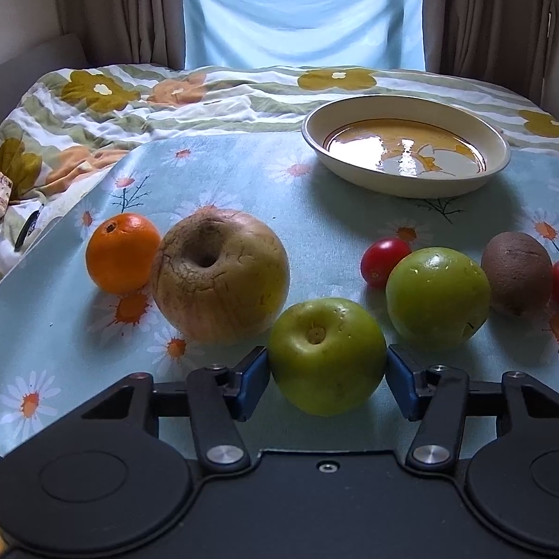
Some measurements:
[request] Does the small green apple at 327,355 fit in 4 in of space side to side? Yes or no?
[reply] Yes.
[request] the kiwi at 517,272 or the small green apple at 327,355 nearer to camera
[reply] The small green apple.
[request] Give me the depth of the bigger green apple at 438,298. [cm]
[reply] About 15.6 cm.
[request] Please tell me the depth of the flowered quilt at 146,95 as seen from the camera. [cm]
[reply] About 105.2 cm.
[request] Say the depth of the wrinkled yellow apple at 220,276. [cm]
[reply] About 15.0 cm.
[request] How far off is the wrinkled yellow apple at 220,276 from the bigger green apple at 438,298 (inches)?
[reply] About 3.9 in.
